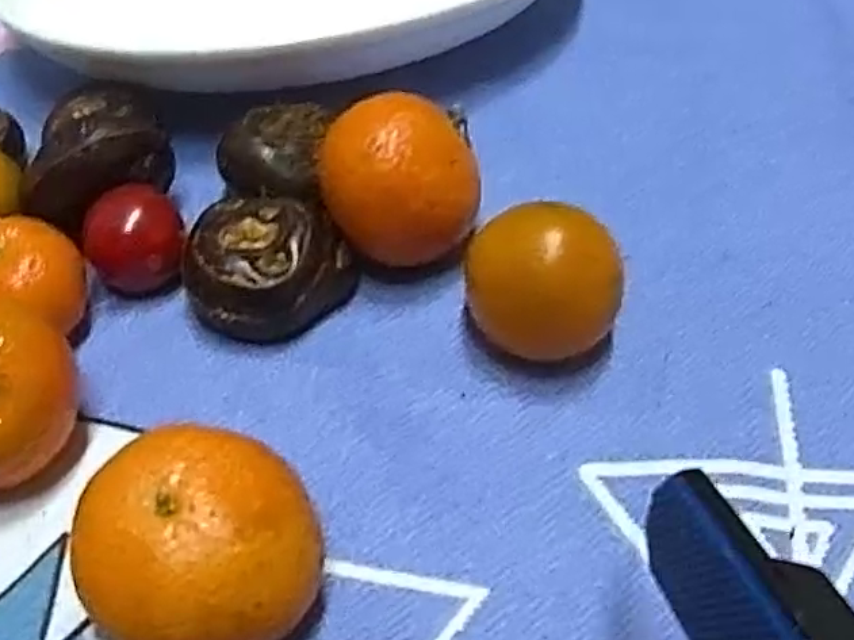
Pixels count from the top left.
If both were the same real size, which would look bigger in the photo: the small red tomato at (136, 230) or the orange fruit at (195, 536)?
A) the small red tomato B) the orange fruit
Answer:
B
A curtain is lowered over the photo from its top edge. Which of the orange fruit at (195, 536) or the small red tomato at (136, 230) gets covered first?
A) the small red tomato B) the orange fruit
Answer:
A
Suppose a lens blur is added that grows stronger with distance from the camera. Which of the orange fruit at (195, 536) or the small red tomato at (136, 230) would be more blurred?
A) the orange fruit B) the small red tomato
Answer:
B
Scanning sideways across the image, starting from which edge, right or left, would the small red tomato at (136, 230) turn up sooner?
A) right B) left
Answer:
B
Trimming the picture strip by strip from its top, does the orange fruit at (195, 536) survive longer than the small red tomato at (136, 230)?
A) no B) yes
Answer:
B
